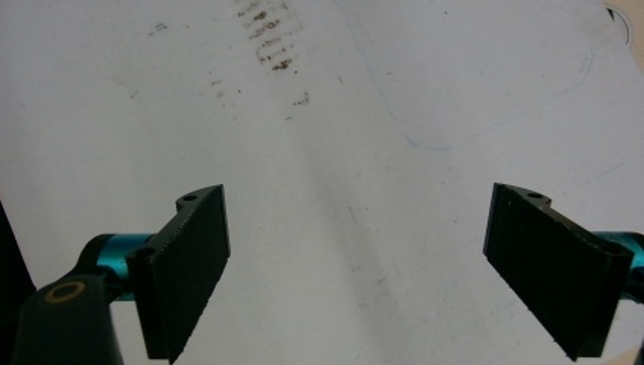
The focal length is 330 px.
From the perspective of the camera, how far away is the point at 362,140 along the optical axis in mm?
258

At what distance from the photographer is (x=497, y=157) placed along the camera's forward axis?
259 millimetres

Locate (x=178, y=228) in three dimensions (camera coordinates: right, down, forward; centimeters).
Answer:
(-3.2, 1.1, 7.4)

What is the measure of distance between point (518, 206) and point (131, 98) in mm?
274

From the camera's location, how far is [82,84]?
0.258 meters

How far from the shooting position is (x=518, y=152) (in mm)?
260

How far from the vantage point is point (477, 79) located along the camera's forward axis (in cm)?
26.5

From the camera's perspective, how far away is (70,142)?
0.833 feet

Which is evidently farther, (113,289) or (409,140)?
(409,140)

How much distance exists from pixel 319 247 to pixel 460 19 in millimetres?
218

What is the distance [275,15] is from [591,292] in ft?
0.888

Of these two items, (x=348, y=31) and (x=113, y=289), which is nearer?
(x=113, y=289)

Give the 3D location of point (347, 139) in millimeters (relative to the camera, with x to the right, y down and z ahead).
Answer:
(20, -33, 258)

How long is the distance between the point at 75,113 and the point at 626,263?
0.324 metres

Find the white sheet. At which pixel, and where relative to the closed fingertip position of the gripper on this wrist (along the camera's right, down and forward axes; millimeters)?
(342, 114), offset (8, -59, 148)

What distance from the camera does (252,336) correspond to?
0.244 m

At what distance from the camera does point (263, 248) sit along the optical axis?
0.249m
